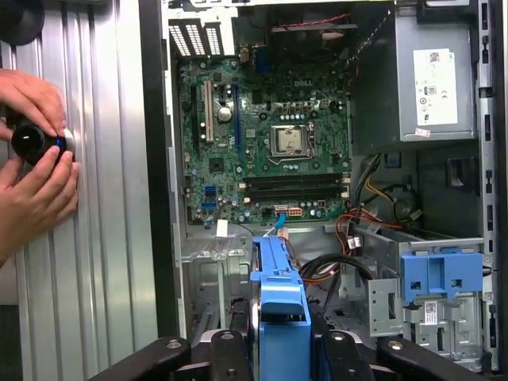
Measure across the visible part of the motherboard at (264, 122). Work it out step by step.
Actual size ~ 23.9 cm
Edge pixels: (261, 49), (269, 220)
Apparent size = sqrt((269 - 261)**2 + (220 - 49)**2) = 171 px
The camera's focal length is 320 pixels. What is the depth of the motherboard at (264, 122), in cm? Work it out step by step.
Depth = focal length * actual size / apparent size = 320 * 23.9 / 171 = 44.7 cm
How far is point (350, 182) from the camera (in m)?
0.471
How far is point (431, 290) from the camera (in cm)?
31.7
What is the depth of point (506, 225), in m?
0.316
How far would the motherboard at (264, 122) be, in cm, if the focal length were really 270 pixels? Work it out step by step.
Depth = focal length * actual size / apparent size = 270 * 23.9 / 171 = 37.7 cm
